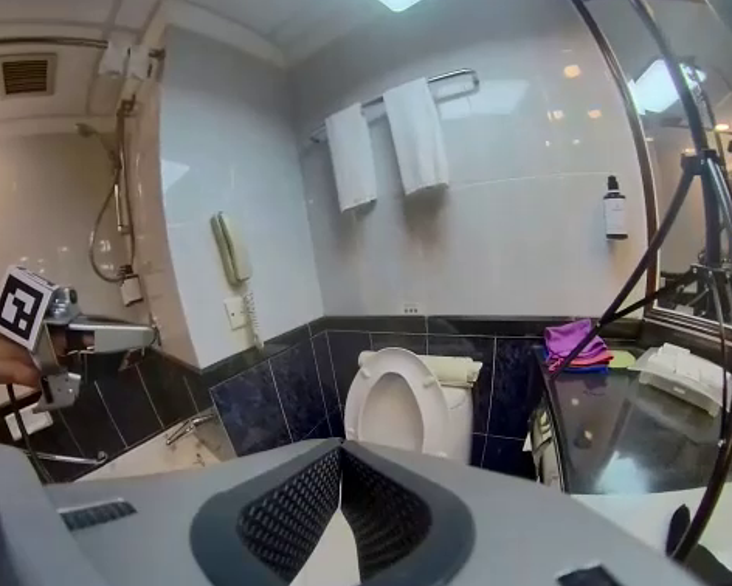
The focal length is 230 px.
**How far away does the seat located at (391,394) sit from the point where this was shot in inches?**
26.9 inches.

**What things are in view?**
There is a toilet, two white towels on a rail, a wall phone, a shower, a bathtub, a wall-mounted bottle, folded cloths, a white tray, a dark counter and a mirror.

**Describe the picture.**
A wide-angle view from a gripper shows a bathroom with pale upper walls, dark lower tiles, a toilet with its seat raised, and a dark counter on the right.

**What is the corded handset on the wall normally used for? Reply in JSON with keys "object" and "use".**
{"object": "telephone", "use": "making and receiving calls"}

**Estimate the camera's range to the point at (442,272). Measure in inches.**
29.6 inches.

